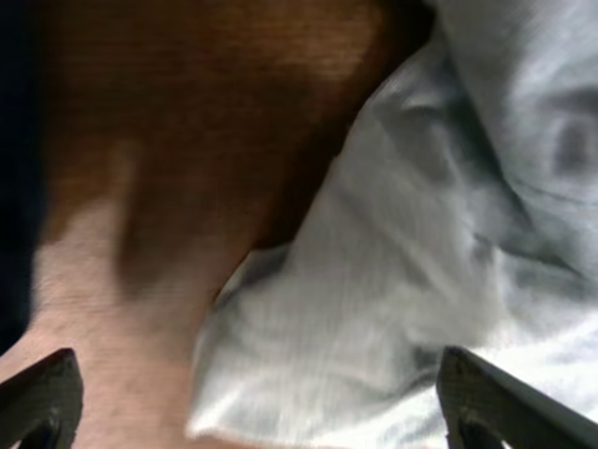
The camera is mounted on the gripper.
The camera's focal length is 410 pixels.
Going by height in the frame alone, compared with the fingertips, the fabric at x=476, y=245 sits higher.
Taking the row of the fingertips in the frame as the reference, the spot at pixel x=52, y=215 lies above it.
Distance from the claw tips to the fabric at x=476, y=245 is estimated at 55mm.
